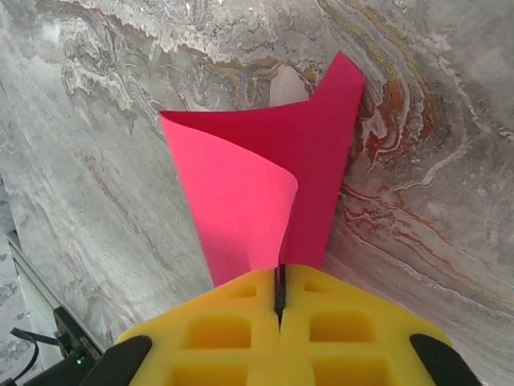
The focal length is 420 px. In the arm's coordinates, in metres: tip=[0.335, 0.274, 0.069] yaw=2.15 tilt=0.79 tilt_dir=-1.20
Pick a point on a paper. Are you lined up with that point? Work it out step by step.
Paper: pixel (225, 164)
Where the gripper would land if lowered straight down: (401, 206)
Error right in the image ≈ -0.030 m
Error up in the image ≈ 0.020 m
Image right, in the arm's axes = (cos(yaw), sin(yaw)) = (cos(2.15), sin(2.15)) = (-0.547, 0.837)
Image up, in the arm's axes = (-sin(yaw), cos(yaw)) = (-0.837, -0.547)
Move = error right · image right + error up · image up = -0.030 · (-0.547, 0.837) + 0.020 · (-0.837, -0.547) = (0.000, -0.036) m
Target = tip + move = (0.335, 0.274) + (0.000, -0.036) = (0.335, 0.238) m
Distance to move = √(0.000² + (-0.036)²) = 0.036 m
Lined up (within 0.02 m)? 0.036 ≥ 0.02, so no
